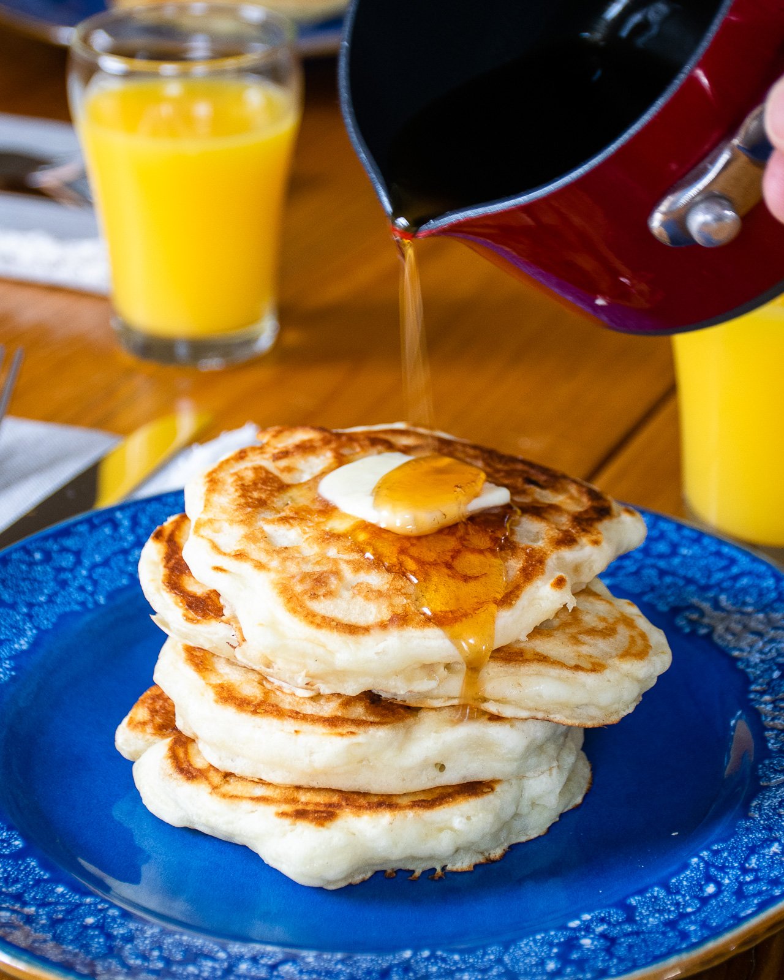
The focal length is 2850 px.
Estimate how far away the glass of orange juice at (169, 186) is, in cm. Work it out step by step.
Edge pixels: (183, 4), (183, 365)
Actual size ~ 12.4 cm
Apparent size = 365 - 4 = 361 px
Depth = focal length * actual size / apparent size = 2850 * 12.4 / 361 = 97.9 cm
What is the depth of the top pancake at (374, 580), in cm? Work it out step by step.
Edge pixels: (184, 545), (638, 545)
Actual size ~ 11.5 cm
Apparent size = 638 - 184 = 454 px
Depth = focal length * actual size / apparent size = 2850 * 11.5 / 454 = 72.2 cm
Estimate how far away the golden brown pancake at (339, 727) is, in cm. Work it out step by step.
Edge pixels: (152, 676), (549, 766)
Actual size ~ 10.1 cm
Apparent size = sqrt((549 - 152)**2 + (766 - 676)**2) = 407 px
Depth = focal length * actual size / apparent size = 2850 * 10.1 / 407 = 70.7 cm
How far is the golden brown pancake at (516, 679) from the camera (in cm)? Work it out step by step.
Edge pixels: (141, 586), (667, 666)
Actual size ~ 13.3 cm
Apparent size = sqrt((667 - 141)**2 + (666 - 586)**2) = 532 px
Depth = focal length * actual size / apparent size = 2850 * 13.3 / 532 = 71.2 cm
